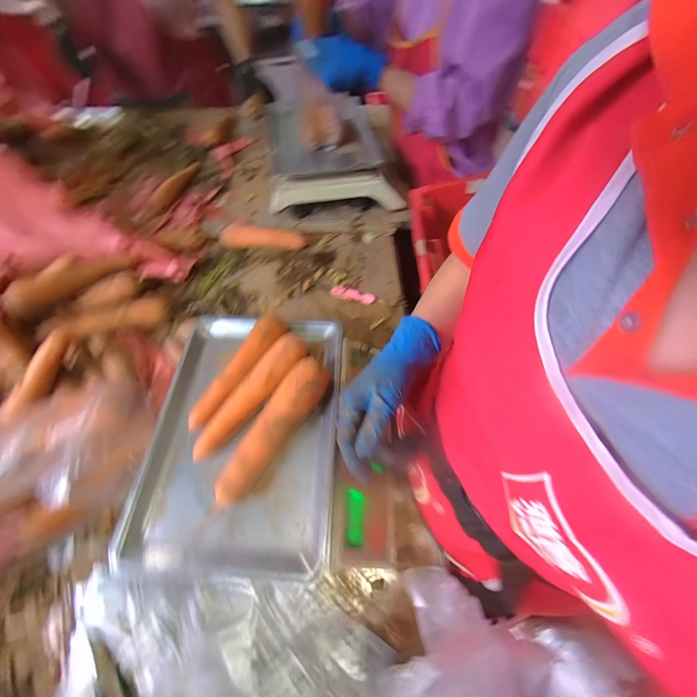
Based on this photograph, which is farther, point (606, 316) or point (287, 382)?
point (287, 382)

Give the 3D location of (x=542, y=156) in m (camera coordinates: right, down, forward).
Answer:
(0.108, -0.107, 0.172)

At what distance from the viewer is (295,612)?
39.3 centimetres

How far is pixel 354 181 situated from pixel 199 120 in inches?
28.11

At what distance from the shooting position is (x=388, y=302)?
639 mm

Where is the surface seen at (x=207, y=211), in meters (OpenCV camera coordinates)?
(-0.350, -0.342, 0.768)

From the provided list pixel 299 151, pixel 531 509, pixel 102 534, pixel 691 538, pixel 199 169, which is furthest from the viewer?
pixel 199 169

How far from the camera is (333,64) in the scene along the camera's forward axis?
1.887ft

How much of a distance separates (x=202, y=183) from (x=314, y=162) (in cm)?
31.5

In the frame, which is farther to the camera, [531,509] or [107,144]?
[107,144]

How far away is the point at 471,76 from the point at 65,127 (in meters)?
1.211

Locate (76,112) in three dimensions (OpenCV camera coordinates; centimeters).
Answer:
(-90.1, -78.4, 102.3)

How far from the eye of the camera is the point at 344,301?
640mm

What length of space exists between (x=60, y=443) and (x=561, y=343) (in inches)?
22.55

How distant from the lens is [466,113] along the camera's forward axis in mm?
597

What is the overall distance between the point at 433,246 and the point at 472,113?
0.833 feet

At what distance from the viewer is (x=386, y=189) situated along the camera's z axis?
71.0 centimetres

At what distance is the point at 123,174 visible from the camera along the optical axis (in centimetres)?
86.3

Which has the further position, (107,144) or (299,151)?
(107,144)

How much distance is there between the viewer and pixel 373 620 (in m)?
0.389

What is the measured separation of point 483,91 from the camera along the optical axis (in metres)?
0.578

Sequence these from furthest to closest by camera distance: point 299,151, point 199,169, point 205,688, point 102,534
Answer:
point 199,169
point 299,151
point 102,534
point 205,688

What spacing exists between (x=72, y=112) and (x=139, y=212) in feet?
2.065
